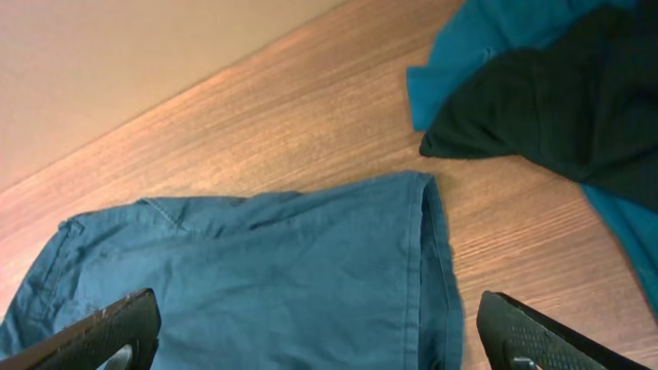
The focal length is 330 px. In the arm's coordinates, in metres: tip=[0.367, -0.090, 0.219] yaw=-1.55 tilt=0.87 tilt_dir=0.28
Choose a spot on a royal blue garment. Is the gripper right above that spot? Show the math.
Royal blue garment: at (300, 281)
Spot straight below the gripper: (396, 318)
Offset right in the image ≈ -0.089 m
Offset up in the image ≈ 0.033 m
Image right, in the arm's axes = (cos(yaw), sin(yaw)) = (cos(-1.55), sin(-1.55)) = (0.021, -1.000)
Image up, in the arm's axes = (-sin(yaw), cos(yaw)) = (1.000, 0.021)
Move = offset right × image right + offset up × image up = -0.089 × (0.021, -1.000) + 0.033 × (1.000, 0.021) = (0.031, 0.090) m
New position = tip + move = (0.367, -0.090) + (0.031, 0.090) = (0.398, 0.000) m
Distance to move = √(0.031² + 0.090²) = 0.095 m
Lined up (within 0.02 m)? 0.095 ≥ 0.02, so no
